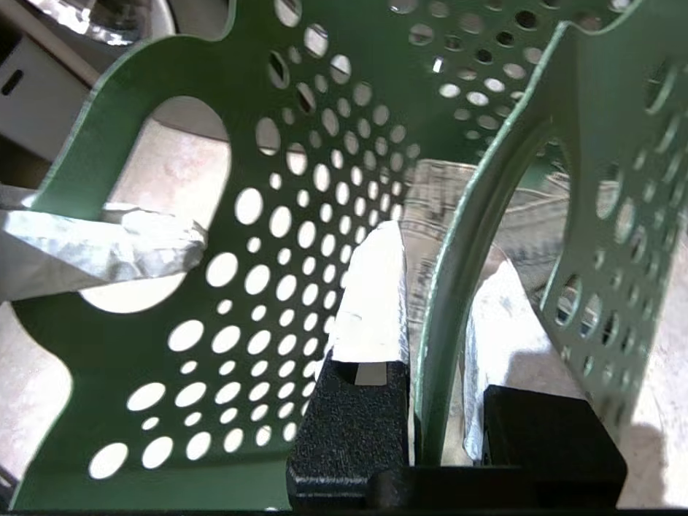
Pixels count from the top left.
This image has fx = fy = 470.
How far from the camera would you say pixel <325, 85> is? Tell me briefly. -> It's 26.8 cm away.
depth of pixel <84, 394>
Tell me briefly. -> Estimated at 20.3 cm.
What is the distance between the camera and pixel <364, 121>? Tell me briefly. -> The depth is 30.6 cm.
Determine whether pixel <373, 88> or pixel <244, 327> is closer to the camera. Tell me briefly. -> Pretty sure it's pixel <244, 327>.
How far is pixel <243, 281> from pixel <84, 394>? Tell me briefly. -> Approximately 8.5 cm.
